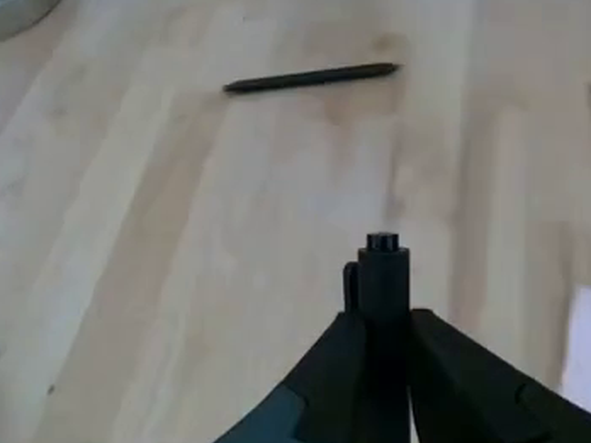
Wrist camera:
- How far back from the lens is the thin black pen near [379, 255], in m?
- 0.097 metres.
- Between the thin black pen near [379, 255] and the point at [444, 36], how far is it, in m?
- 0.412 metres.
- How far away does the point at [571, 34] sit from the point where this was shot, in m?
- 0.439 metres.
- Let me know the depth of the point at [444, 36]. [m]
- 0.459 metres.
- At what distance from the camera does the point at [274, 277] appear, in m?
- 0.364 metres.
